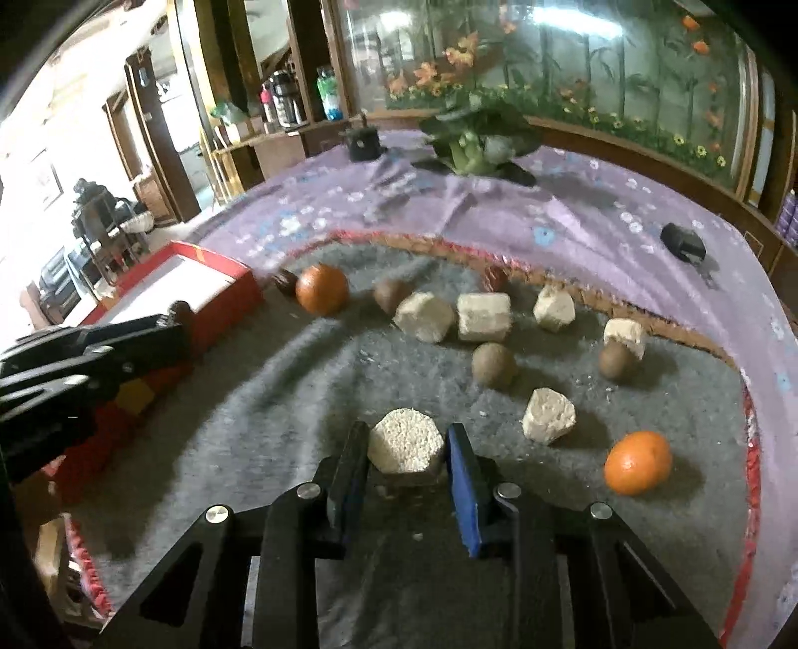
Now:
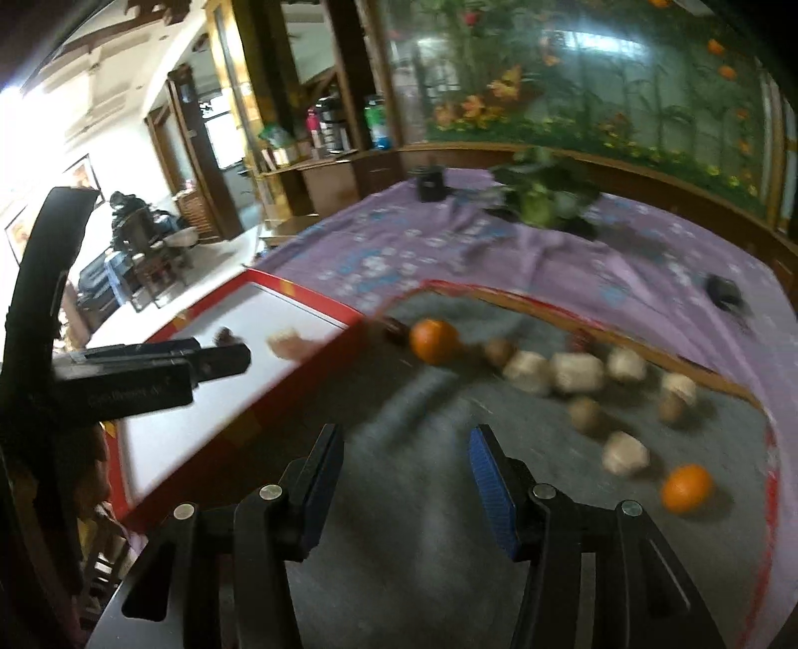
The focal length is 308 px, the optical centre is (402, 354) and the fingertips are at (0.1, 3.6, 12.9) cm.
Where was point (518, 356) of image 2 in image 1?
[411, 298]
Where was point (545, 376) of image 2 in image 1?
[445, 320]
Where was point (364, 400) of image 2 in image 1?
[246, 358]
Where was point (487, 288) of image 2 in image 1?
[394, 233]
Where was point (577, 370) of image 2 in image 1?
[481, 310]
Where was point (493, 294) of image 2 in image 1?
[399, 238]
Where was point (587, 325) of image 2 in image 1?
[506, 265]
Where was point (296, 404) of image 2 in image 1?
[184, 368]
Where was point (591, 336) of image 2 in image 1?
[508, 276]
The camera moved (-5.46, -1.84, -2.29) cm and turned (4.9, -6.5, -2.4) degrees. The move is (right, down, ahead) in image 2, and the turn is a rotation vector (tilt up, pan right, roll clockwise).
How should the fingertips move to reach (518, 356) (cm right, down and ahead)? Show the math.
Match in image 1: (411, 298)
Lens distortion: too large to triangulate
Depth ≈ 19.9 cm
Right of the camera ≈ 7.9 cm
Down from the camera ≈ 0.1 cm
Offset = (right, down, depth) − fingertips = (7.9, 0.1, 19.9) − (0.1, 3.6, 12.9) = (7.8, -3.5, 7.0) cm
If I closed now, would that point be between the fingertips? no
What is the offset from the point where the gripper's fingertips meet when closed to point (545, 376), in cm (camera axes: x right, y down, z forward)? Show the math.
Match in image 1: (445, 320)
Lens distortion: too large to triangulate
Depth ≈ 18.4 cm
Right of the camera ≈ 9.3 cm
Down from the camera ≈ 1.4 cm
Offset = (right, down, depth) − fingertips = (9.3, 1.4, 18.4) − (0.1, 3.6, 12.9) = (9.2, -2.2, 5.5) cm
If I closed now, would that point be between the fingertips? no
